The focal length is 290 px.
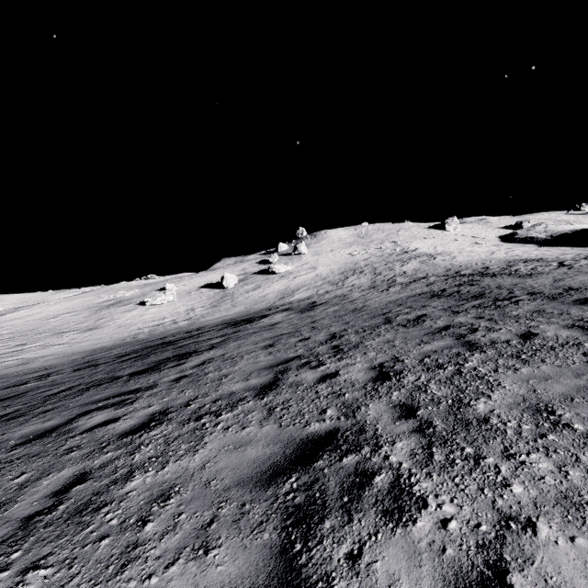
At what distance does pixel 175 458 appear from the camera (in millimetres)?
3621

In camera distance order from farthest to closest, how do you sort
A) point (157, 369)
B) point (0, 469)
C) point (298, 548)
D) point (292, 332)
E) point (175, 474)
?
1. point (292, 332)
2. point (157, 369)
3. point (0, 469)
4. point (175, 474)
5. point (298, 548)

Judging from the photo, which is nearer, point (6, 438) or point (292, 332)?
point (6, 438)

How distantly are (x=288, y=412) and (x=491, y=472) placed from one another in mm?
2581

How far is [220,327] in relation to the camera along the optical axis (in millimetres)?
19000

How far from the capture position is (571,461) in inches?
96.7

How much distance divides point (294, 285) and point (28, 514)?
33363 mm

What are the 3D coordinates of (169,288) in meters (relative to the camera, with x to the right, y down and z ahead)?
(-18.83, -0.90, 44.47)

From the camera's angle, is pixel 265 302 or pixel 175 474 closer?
pixel 175 474

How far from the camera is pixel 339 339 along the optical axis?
8.74 m

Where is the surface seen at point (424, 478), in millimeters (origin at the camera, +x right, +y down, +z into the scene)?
(1137, 1599, 2553)

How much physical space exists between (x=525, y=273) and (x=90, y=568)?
2060cm

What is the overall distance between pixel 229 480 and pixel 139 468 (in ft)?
4.42

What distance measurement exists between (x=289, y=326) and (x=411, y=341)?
7.00 meters

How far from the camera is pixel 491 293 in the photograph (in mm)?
11945

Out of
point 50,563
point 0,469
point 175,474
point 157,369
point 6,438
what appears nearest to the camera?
point 50,563

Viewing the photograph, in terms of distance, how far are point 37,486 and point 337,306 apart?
1550cm

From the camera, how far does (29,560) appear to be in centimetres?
242

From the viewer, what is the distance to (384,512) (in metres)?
2.27

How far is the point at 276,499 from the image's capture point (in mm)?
2619

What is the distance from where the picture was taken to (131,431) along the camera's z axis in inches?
185

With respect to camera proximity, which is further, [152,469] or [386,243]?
[386,243]

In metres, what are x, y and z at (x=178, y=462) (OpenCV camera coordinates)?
(-1.38, 2.02, 3.52)
